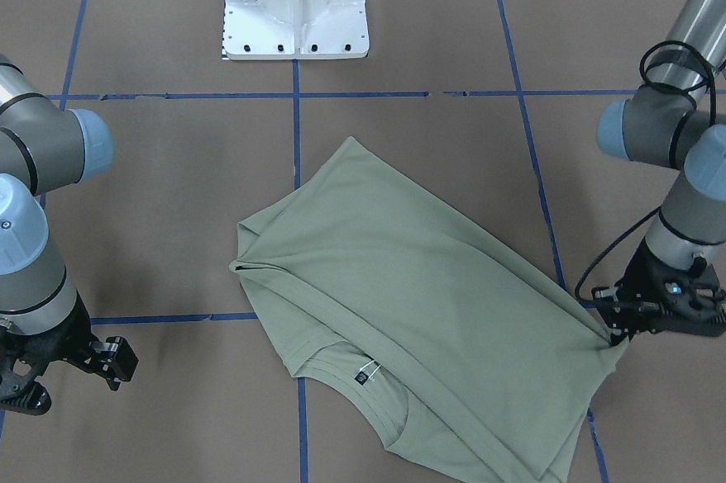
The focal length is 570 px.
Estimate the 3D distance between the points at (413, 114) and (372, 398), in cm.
49.7
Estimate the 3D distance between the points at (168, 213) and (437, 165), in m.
0.45
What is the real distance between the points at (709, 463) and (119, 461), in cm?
79.0
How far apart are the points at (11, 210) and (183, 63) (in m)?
0.65
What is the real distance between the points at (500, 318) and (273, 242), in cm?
35.4
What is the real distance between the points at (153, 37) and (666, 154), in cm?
85.5
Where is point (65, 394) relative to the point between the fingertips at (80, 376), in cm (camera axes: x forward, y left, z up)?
8.4, 5.8, -4.5
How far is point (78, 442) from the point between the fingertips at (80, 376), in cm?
11.9
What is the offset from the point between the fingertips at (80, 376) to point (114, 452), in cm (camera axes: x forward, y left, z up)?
5.6, -1.9, -11.3
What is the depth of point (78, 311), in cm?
57.1
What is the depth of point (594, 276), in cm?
87.7
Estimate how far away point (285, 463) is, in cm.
74.8
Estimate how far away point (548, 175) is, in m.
0.96
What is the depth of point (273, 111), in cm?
98.0
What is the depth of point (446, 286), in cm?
85.1
